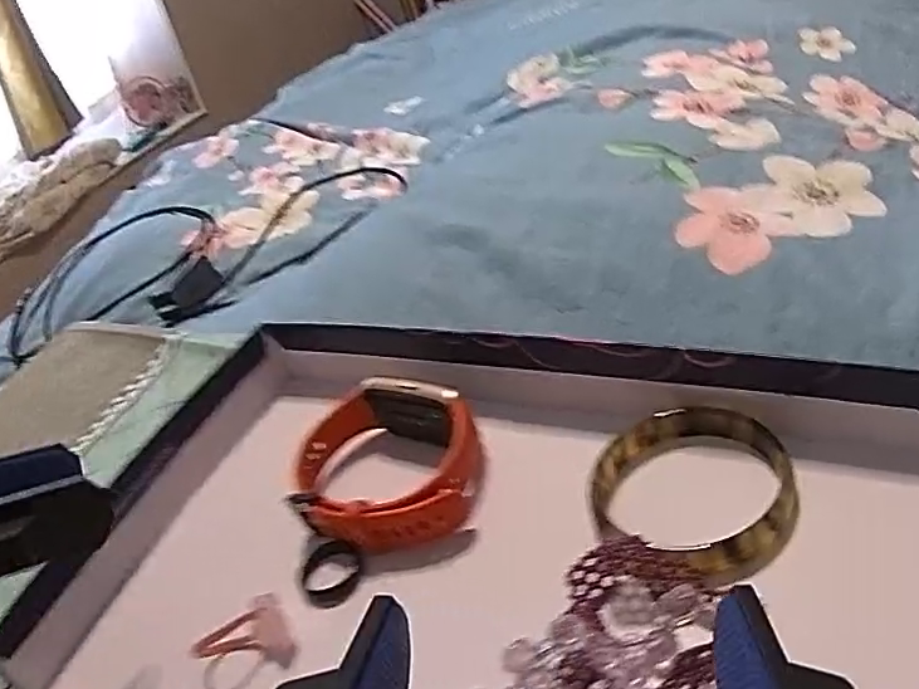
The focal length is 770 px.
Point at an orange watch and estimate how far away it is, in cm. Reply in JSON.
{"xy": [416, 411], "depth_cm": 26.9}
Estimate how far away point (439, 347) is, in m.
0.285
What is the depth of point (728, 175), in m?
0.500
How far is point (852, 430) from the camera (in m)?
0.226
